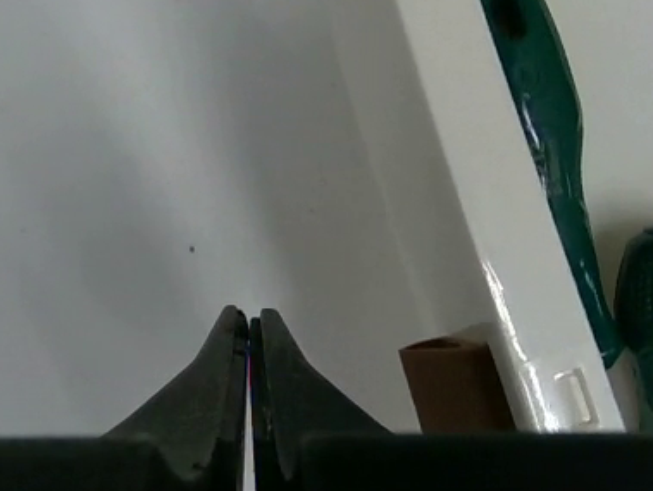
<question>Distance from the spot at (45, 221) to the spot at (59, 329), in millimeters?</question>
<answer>51mm</answer>
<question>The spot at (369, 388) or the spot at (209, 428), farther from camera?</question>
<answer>the spot at (369, 388)</answer>
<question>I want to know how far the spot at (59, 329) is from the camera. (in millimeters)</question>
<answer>304mm</answer>
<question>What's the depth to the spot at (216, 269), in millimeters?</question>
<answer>315mm</answer>
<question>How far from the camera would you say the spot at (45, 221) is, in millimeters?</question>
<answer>307mm</answer>
